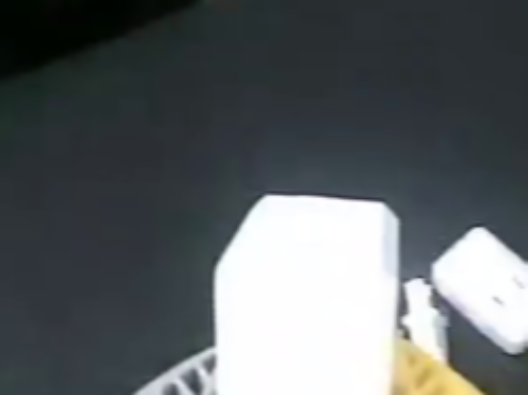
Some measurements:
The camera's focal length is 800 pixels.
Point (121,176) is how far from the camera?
I'd say 42.1 cm.
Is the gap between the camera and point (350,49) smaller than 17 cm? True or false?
False
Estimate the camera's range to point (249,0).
46.2 cm or so.
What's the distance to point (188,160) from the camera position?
41.6 cm from the camera.
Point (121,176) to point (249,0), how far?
About 12.7 cm, straight-line.
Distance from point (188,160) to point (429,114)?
Around 12.4 cm.
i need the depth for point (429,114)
It's roughly 39.6 cm from the lens.
